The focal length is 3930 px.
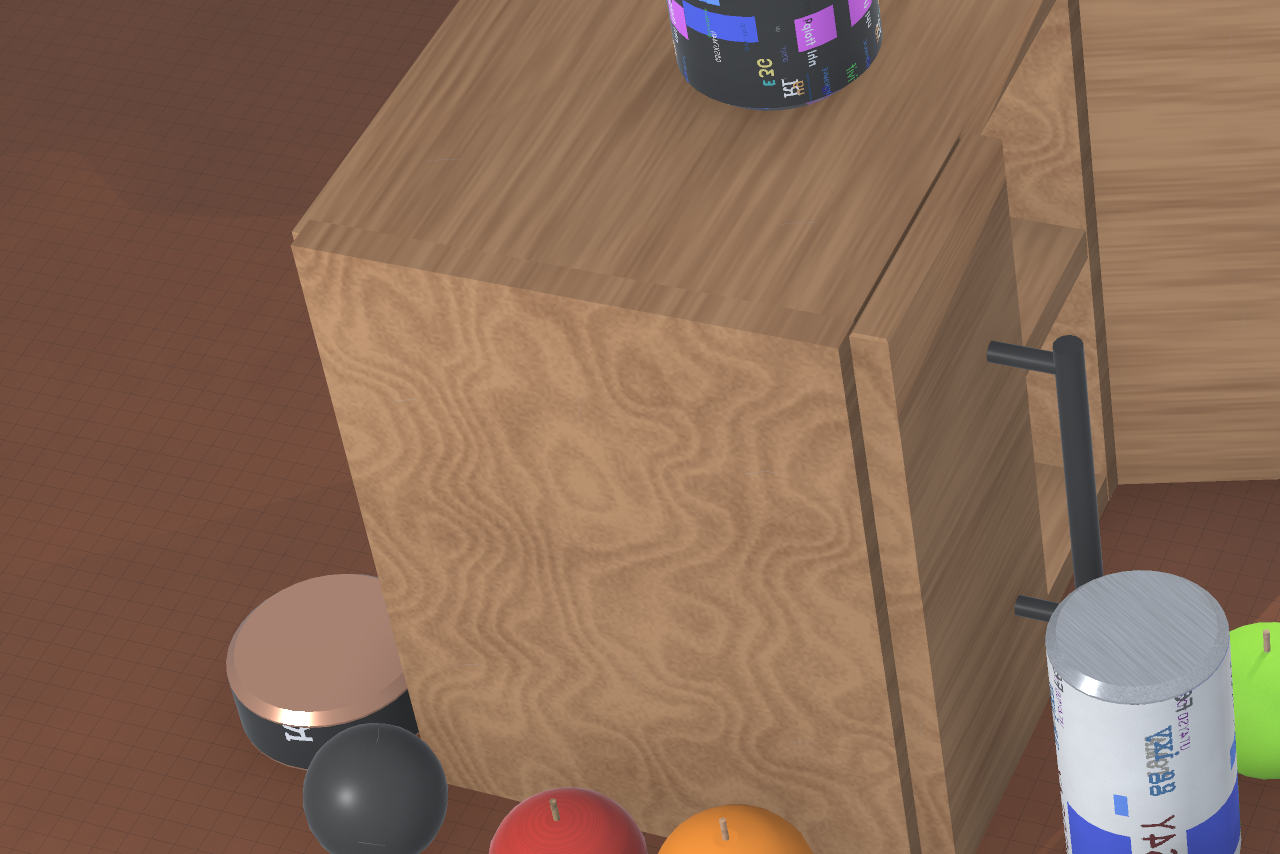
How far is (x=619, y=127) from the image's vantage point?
1.409 metres

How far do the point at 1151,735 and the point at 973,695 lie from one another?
8.4 cm

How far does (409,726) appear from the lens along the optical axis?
1584mm

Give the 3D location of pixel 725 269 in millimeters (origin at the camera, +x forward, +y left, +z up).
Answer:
(1344, -29, 54)

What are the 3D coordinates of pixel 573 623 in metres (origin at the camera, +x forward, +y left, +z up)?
(1.468, 0.025, -0.073)

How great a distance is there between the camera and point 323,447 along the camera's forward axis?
68.16 inches

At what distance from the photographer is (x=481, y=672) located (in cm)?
151.3

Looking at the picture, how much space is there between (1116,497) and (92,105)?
1.927 ft

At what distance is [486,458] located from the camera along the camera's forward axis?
142.2 cm

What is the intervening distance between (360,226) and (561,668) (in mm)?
203

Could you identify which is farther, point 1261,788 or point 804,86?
point 1261,788

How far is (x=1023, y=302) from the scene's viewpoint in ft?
4.962

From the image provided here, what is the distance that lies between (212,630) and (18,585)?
0.097 meters

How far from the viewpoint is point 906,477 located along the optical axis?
1349 mm

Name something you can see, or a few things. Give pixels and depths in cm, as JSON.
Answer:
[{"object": "ball", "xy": [375, 792], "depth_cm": 150.8}]

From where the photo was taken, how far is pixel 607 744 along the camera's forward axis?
151.1cm

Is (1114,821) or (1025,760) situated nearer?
(1114,821)
